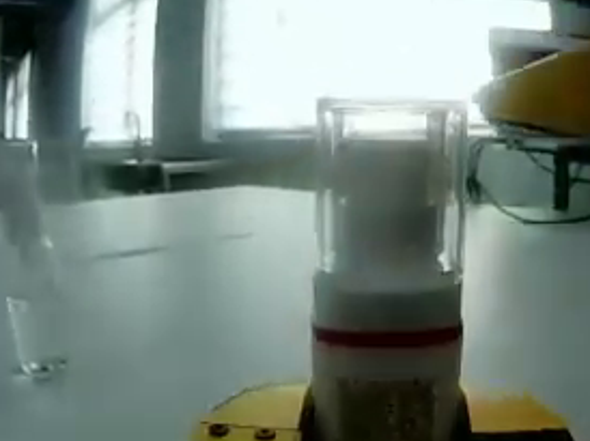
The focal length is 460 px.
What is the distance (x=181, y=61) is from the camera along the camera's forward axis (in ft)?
8.272

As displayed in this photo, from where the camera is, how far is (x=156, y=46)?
108.23 inches

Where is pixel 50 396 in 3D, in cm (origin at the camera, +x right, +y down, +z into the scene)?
(-12.5, 8.9, 19.4)

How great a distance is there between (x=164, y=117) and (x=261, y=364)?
267.4 centimetres

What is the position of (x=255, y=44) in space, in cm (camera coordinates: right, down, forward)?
(-20.4, -82.1, 203.7)

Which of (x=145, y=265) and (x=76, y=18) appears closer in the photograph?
(x=145, y=265)

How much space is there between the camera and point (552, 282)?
33.2cm

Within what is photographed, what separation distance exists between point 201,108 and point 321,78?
34.86 inches

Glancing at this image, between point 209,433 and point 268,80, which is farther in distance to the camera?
point 268,80

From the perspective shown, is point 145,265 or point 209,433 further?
point 145,265

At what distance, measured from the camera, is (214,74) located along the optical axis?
7.523ft

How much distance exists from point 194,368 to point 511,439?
18.8 centimetres

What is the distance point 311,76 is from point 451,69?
637mm

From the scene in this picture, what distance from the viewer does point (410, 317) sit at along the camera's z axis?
80mm

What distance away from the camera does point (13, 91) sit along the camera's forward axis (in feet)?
14.361

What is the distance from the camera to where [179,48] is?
253.4cm

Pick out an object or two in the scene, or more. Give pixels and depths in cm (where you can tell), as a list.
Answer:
- clear cover (390, 153)
- white pump bottle (386, 433): 8.3 cm
- small clear container (33, 315)

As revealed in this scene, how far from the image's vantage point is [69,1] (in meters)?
3.926
